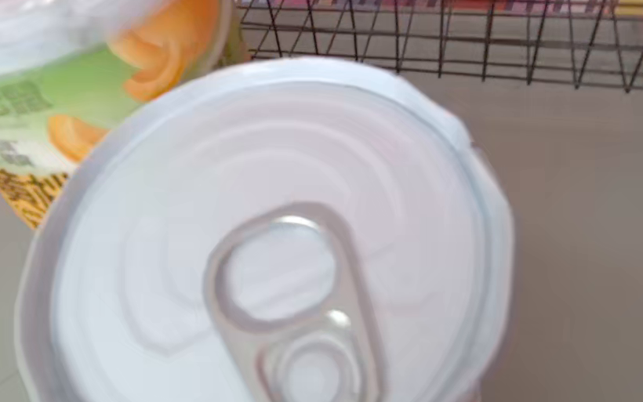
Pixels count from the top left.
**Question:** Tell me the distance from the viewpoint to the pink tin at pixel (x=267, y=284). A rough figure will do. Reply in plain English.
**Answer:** Measured from the camera, the pink tin at pixel (x=267, y=284) is 0.08 metres away.

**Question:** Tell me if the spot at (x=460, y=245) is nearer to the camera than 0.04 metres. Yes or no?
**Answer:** No

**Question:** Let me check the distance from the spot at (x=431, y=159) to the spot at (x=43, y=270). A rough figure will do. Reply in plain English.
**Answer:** The spot at (x=43, y=270) lies at a distance from the spot at (x=431, y=159) of about 0.06 metres.

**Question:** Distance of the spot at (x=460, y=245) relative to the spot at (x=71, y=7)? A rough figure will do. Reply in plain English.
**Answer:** The real-world distance between the spot at (x=71, y=7) and the spot at (x=460, y=245) is approximately 0.07 metres.

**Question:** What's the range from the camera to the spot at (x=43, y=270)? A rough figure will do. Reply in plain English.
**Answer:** The range from the camera to the spot at (x=43, y=270) is 0.08 metres.

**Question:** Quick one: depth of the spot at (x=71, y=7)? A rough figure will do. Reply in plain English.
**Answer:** The z-distance from the camera to the spot at (x=71, y=7) is 0.09 metres.

